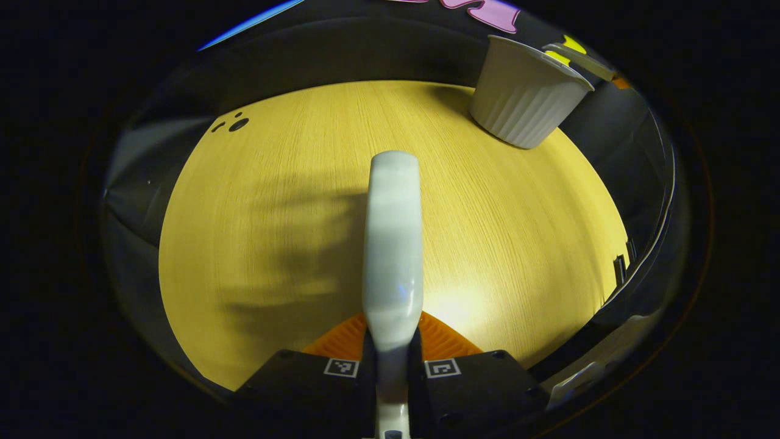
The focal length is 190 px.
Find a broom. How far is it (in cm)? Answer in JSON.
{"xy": [393, 244], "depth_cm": 10.6}
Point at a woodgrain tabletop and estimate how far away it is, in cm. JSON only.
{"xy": [499, 231], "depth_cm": 20.9}
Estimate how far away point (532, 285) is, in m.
0.19
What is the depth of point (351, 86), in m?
0.31
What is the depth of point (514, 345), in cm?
15.8
